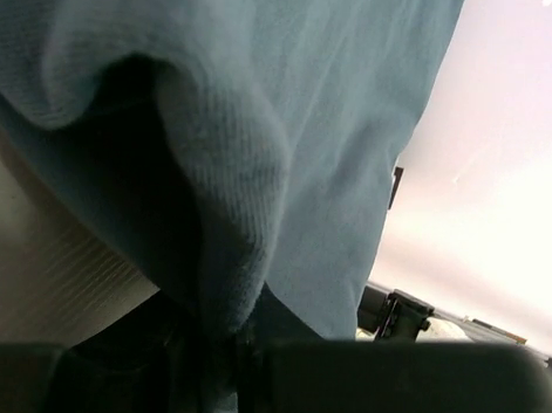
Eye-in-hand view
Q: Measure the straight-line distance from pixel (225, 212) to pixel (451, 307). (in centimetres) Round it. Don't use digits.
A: One hundred four centimetres
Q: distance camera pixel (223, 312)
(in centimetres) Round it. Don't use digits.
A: Ten centimetres
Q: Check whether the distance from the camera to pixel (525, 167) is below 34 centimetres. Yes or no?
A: No
